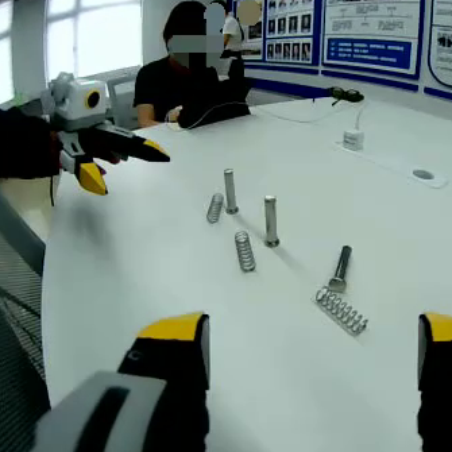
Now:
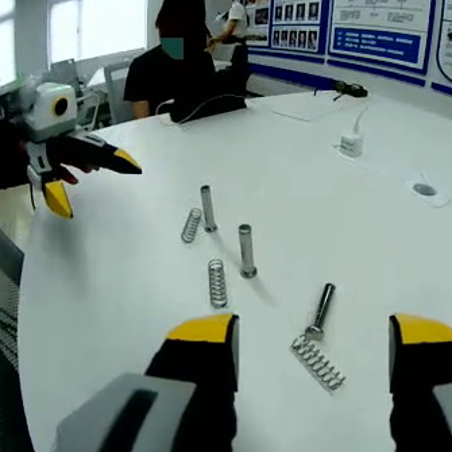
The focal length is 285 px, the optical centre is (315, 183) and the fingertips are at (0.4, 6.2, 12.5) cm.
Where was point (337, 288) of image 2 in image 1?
[352, 250]
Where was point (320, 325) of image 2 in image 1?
[342, 277]
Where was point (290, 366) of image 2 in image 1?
[314, 316]
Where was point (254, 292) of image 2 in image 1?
[278, 257]
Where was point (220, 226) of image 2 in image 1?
[241, 208]
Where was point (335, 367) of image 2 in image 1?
[357, 312]
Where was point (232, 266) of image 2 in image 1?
[256, 238]
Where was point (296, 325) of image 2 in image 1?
[318, 281]
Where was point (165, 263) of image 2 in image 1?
[192, 240]
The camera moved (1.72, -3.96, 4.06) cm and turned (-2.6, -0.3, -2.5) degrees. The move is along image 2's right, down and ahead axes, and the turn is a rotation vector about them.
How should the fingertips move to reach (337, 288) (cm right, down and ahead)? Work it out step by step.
In image 1: (352, 250)
Lens distortion: small
With the camera's turn undone = (352, 250) rotated by (2.6, 0.3, 2.5) degrees = (351, 238)
Shift in y = 238 - 288 = -50 px
Pixels from centre = 238 - 183 = 55 px
Depth = (focal length × move down - pixels from centre × move ahead) / shift = (285 × (-3.96) - 55 × 4.06) / (-50) = (-1128.6 - 223.3) / (-50) = -1351.9 / (-50) = 27.0 cm
Right of the camera ≈ 2.2 cm
Down from the camera ≈ 10.5 cm
Offset = (right, down, depth) - fingertips = (2.2, 10.5, 27.0) - (0.4, 6.2, 12.5) = (1.8, 4.3, 14.5) cm
Would the fingertips close on that exact spot? no
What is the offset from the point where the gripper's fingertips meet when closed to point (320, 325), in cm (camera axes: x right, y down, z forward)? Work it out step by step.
In image 1: (342, 277)
Lens distortion: too large to triangulate
Depth by eye ≈ 21.6 cm
Right of the camera ≈ 0.4 cm
Down from the camera ≈ 11.8 cm
Offset = (right, down, depth) - fingertips = (0.4, 11.8, 21.6) - (0.4, 6.2, 12.5) = (0.0, 5.6, 9.1) cm
Would the fingertips close on that exact spot? no
